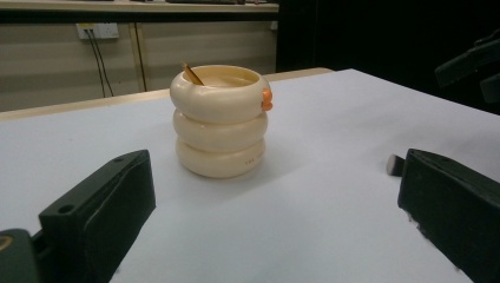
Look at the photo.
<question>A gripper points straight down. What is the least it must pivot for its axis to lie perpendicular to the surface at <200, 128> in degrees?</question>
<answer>73</answer>
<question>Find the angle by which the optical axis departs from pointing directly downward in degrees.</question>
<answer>58</answer>
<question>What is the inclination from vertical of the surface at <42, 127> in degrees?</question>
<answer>90</answer>
